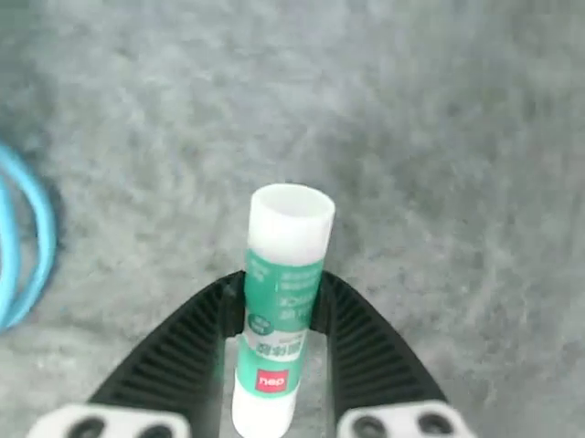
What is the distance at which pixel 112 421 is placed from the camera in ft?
0.233

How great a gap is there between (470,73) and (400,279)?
3.20 inches

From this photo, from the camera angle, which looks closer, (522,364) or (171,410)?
(171,410)

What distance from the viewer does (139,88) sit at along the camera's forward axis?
0.485ft

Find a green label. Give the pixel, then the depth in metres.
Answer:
[279, 310], 0.124 metres

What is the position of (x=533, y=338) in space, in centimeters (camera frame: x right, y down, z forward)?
(9.6, 5.0, 17.2)

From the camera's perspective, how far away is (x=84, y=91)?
0.148 metres

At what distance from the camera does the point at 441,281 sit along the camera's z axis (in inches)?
6.52

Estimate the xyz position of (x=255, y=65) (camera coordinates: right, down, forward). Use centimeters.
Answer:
(-1.6, -5.5, 14.7)

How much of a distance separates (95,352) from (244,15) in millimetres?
144

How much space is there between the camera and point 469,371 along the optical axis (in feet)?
0.573

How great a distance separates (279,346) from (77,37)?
127 mm

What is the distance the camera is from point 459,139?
154mm

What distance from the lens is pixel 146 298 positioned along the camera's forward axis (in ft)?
0.541

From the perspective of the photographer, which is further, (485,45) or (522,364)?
(522,364)

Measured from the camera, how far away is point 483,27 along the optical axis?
0.476 ft

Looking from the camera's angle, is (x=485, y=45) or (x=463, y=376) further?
(x=463, y=376)

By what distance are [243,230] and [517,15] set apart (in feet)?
0.410
